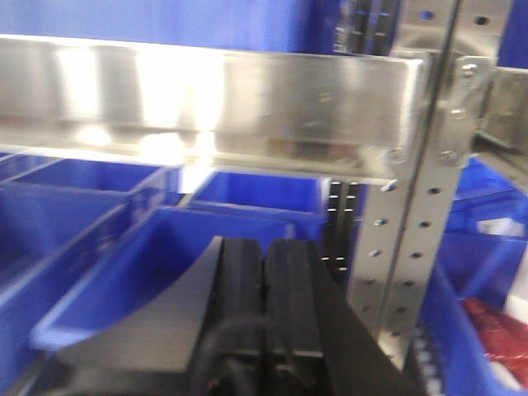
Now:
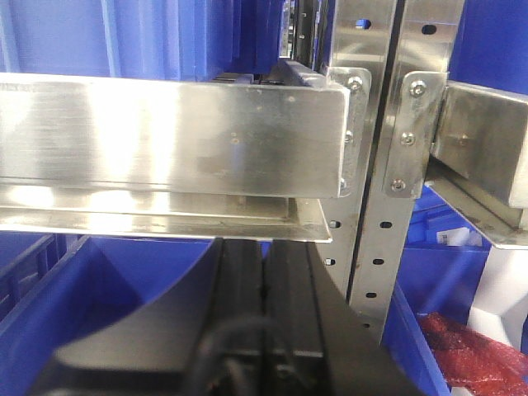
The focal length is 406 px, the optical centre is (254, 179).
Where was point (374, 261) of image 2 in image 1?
[421, 224]
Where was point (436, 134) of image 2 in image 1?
[483, 111]
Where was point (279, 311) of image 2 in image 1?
on the gripper
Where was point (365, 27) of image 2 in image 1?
[427, 18]
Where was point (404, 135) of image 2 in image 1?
[455, 111]
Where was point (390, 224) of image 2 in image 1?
[438, 191]
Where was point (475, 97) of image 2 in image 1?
[519, 79]
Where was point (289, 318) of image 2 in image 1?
on the gripper
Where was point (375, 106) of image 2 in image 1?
[431, 86]
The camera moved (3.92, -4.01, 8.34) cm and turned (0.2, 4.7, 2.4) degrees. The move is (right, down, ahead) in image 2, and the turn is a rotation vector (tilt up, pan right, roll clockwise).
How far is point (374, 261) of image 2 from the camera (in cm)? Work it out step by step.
Same point in image 1: (421, 224)
Lens distortion: small
Without the rotation = (421, 224) rotated by (-0.2, -4.7, -2.4) degrees = (385, 218)
Shift in y = 218 - 261 = -43 px
Pixels from centre = 218 - 179 = 39 px
Depth = (focal length * move down - pixels from centre * move ahead) / shift = (406 * (-4.01) - 39 * 8.34) / (-43) = (-1628.06 - 325.26) / (-43) = -1953.32 / (-43) = 45.4 cm
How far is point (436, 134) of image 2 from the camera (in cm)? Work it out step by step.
Same point in image 1: (483, 111)
Lens distortion: small
Without the rotation = (483, 111) rotated by (-0.2, -4.7, -2.4) degrees = (438, 107)
Shift in y = 107 - 134 = -27 px
Pixels from centre = 107 - 179 = -72 px
Depth = (focal length * move down - pixels from centre * move ahead) / shift = (406 * (-4.01) - (-72) * 8.34) / (-27) = (-1628.06 - (-600.48)) / (-27) = -1027.58 / (-27) = 38.1 cm
